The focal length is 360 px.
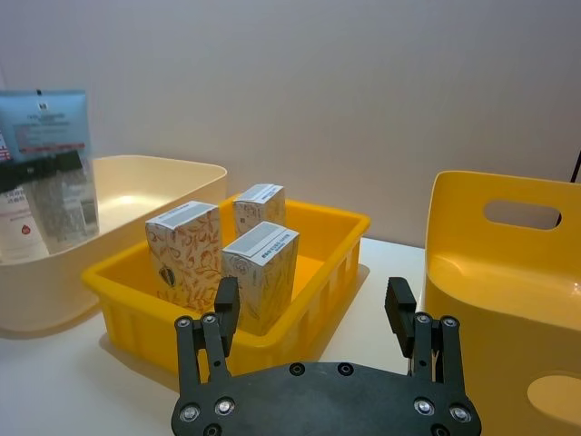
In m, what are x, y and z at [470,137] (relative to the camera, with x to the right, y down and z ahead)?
(0.216, -0.097, 0.429)

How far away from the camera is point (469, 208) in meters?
0.44

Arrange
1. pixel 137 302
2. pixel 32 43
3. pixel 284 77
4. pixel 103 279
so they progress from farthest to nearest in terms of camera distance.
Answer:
pixel 32 43 → pixel 284 77 → pixel 103 279 → pixel 137 302

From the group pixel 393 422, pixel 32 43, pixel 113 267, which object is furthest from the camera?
pixel 32 43

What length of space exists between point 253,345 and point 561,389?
0.817 ft

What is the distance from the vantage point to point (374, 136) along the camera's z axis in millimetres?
471

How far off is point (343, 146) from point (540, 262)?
0.925 feet

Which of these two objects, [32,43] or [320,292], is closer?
[320,292]

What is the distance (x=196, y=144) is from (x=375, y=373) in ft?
1.75

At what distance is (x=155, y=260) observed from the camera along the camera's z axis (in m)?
0.32

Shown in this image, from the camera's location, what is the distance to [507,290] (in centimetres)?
41.1

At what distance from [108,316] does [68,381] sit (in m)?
0.06

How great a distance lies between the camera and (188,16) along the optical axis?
509mm

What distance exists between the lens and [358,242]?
390 millimetres

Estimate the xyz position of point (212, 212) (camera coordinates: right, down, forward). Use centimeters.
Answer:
(-7.4, -0.5, 33.3)

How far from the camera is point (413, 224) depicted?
1.621 feet

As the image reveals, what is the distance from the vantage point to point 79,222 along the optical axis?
368 millimetres

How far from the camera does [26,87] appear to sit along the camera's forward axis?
2.268 feet

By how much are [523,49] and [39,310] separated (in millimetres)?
543

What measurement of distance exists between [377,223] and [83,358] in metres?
0.38

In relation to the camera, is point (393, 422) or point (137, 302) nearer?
point (393, 422)

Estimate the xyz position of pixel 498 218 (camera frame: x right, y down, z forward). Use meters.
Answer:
(0.261, 0.001, 0.448)

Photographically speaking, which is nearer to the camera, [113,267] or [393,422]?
[393,422]
